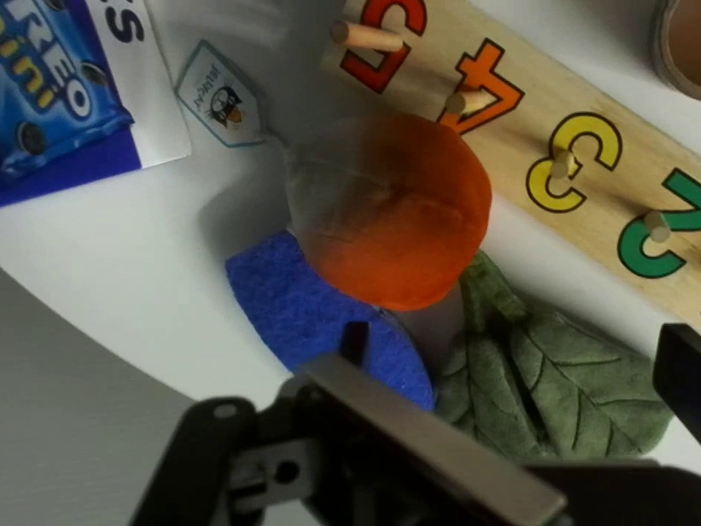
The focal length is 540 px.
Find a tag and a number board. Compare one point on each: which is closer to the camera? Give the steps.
Tag: pixel (221, 99), depth ~ 25.5 cm
Number board: pixel (593, 172), depth ~ 21.1 cm
Comparison: 21.1 < 25.5
Closer to the camera: number board
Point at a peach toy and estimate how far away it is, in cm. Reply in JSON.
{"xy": [396, 215], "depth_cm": 18.2}
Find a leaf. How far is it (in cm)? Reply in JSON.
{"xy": [579, 380], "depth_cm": 23.0}
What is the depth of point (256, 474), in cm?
10.7
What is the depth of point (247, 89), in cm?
24.9
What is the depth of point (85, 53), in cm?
21.9
